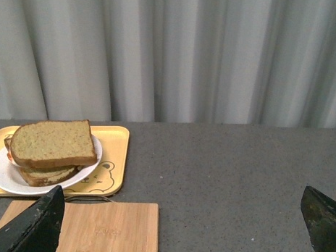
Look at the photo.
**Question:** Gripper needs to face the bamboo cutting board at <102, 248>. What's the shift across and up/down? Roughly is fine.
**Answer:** left 3 in and down 11 in

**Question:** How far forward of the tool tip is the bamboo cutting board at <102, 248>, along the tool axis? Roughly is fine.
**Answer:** 7 in

